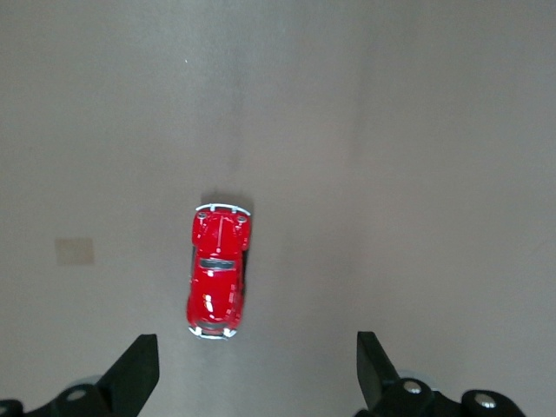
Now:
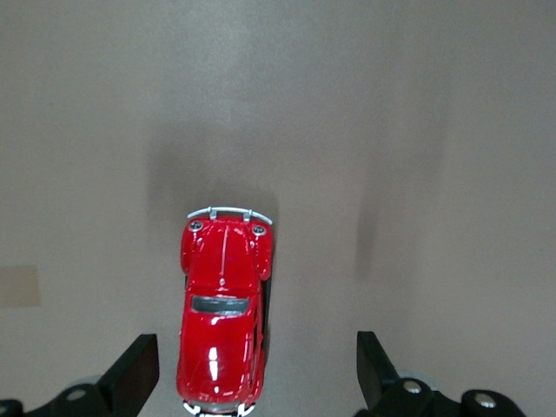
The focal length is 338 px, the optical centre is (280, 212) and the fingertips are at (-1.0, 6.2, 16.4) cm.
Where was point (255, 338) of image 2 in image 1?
[237, 285]
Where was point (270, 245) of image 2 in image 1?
[249, 228]
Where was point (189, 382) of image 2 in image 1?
[196, 311]
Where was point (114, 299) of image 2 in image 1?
[144, 261]
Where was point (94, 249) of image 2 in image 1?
[131, 228]
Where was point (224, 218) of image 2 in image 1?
[220, 211]
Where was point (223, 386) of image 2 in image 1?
[216, 314]
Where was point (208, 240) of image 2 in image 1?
[209, 224]
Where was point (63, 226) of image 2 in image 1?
[111, 212]
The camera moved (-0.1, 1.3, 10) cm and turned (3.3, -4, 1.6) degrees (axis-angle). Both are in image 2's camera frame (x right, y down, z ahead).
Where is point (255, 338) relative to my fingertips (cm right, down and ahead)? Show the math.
In image 1: (237, 285)
Lens distortion: small
With the camera's turn undone = (237, 285) rotated by (-3.3, 4, -1.6) degrees = (263, 306)
Shift in y = 306 - 338 = -32 px
Pixels from centre = 306 - 212 = 94 px
Depth = (focal length · move down - pixels from centre · move ahead) / shift = (338 · 1.3 - 94 · 10) / (-32) = (439.4 - 940) / (-32) = -500.6 / (-32) = 15.6 cm
Right of the camera = (x - centre x) · depth / focal length = (255 - 280) · 15.6 / 338 = -1.2 cm
Down from the camera = (y - centre y) · depth / focal length = (338 - 212) · 15.6 / 338 = 5.8 cm
From the fingertips = (right, down, depth) - fingertips = (-1.2, 5.8, 15.6) - (-1.0, 6.2, 16.4) = (-0.2, -0.4, -0.8) cm
Would the fingertips close on that exact spot? yes
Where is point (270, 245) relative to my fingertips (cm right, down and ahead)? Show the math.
In image 1: (249, 228)
Lens distortion: small
With the camera's turn undone = (249, 228) rotated by (-3.3, 4, -1.6) degrees = (273, 248)
Shift in x = 273 - 270 = 3 px, too small to triangulate
Depth ≈ 16.9 cm
Right of the camera = (x - centre x) · depth / focal length = (270 - 280) · 16.9 / 338 = -0.5 cm
Down from the camera = (y - centre y) · depth / focal length = (245 - 212) · 16.9 / 338 = 1.6 cm
From the fingertips = (right, down, depth) - fingertips = (-0.5, 1.6, 16.9) - (-1.0, 6.2, 16.4) = (0.5, -4.6, 0.5) cm
Would the fingertips close on that exact spot? no
